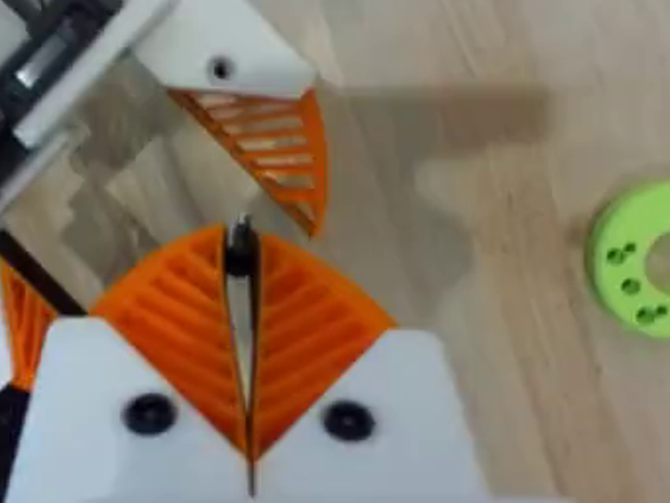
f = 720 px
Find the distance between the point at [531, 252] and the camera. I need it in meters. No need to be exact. about 0.44 m
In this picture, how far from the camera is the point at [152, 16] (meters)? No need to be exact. about 0.23 m
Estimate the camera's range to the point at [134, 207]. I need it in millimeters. about 431 mm
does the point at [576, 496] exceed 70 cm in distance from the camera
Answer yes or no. no
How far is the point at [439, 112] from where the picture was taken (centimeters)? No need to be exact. about 42 cm
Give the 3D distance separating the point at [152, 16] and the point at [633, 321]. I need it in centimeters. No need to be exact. about 32 cm
